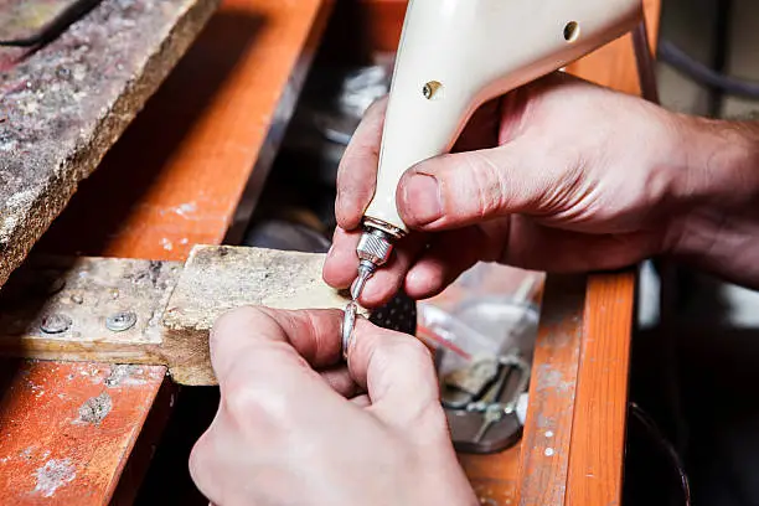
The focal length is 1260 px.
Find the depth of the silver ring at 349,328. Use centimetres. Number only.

42.5

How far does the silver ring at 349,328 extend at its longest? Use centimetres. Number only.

1.9

